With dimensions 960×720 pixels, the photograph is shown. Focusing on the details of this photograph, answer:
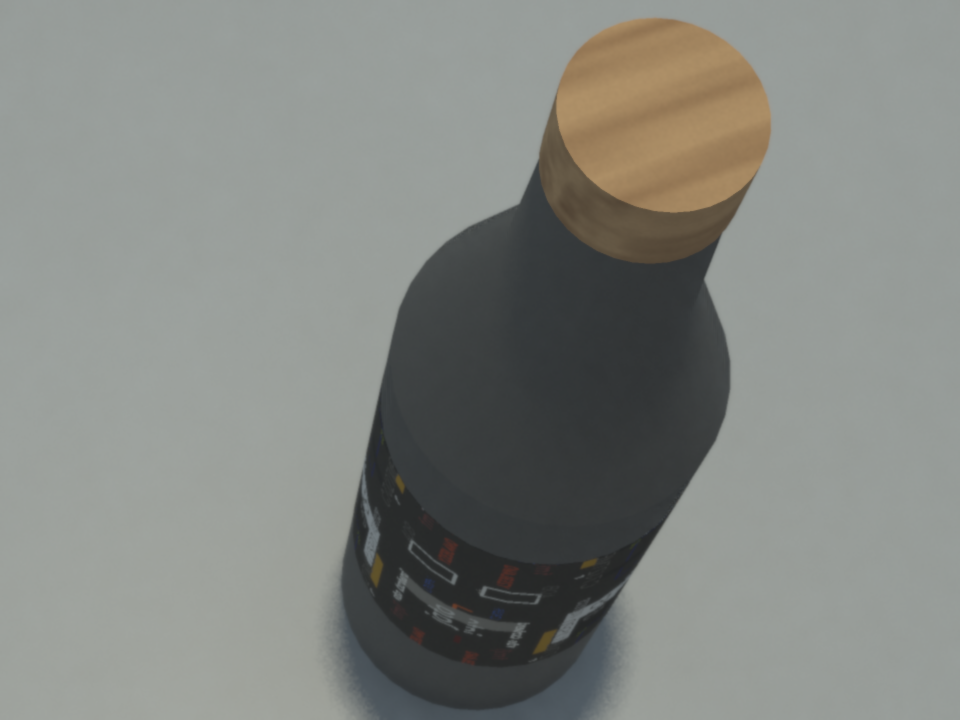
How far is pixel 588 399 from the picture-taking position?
36.6cm

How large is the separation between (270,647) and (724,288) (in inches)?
5.62

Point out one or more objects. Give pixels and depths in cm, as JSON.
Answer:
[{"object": "bottle", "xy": [556, 377], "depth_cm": 36.3}]

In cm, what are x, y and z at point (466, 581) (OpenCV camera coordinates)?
(-0.3, 4.1, 43.1)

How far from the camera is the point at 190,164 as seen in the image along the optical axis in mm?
560

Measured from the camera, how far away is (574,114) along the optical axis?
314mm

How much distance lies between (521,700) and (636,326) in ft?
0.623

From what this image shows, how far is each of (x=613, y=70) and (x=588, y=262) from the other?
0.030m

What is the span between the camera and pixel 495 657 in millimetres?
474

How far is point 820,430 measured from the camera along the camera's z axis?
553mm

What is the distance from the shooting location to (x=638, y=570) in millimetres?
535

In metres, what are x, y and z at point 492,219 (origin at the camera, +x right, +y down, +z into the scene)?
(0.002, -0.024, 0.386)

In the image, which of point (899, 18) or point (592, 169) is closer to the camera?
point (592, 169)

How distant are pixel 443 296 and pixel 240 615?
0.161 m

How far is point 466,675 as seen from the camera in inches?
19.28

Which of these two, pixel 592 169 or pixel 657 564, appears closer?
pixel 592 169

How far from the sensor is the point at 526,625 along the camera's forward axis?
45.1 cm

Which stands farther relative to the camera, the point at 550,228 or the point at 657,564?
the point at 657,564
